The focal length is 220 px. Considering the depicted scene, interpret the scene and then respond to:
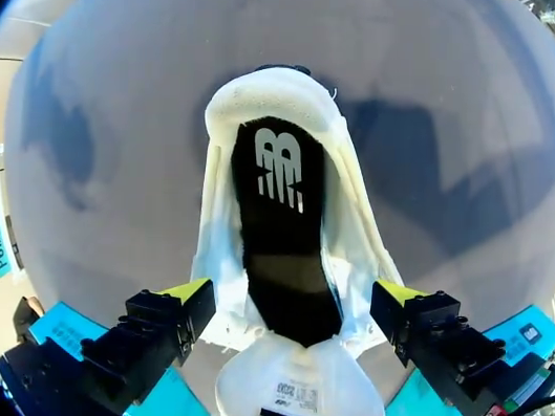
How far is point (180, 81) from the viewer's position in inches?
6.58

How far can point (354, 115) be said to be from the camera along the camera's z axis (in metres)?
0.16

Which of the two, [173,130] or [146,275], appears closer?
[173,130]

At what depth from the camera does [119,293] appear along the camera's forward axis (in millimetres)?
247

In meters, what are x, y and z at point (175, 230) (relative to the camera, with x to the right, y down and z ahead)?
(-0.102, 0.023, 0.206)

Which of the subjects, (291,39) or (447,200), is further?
(447,200)

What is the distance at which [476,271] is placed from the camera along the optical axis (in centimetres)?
18.9

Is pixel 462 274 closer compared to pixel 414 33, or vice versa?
pixel 414 33

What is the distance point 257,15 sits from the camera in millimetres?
144

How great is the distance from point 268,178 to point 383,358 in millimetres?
296

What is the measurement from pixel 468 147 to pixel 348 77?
142 millimetres

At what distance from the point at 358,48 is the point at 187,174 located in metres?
0.19

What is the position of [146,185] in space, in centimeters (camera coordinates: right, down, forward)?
(-13.4, -2.1, 19.7)

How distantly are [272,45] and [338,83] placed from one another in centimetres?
6.6

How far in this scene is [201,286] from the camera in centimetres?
9.9

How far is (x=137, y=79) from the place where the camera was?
0.17 meters

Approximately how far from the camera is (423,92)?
0.15 meters
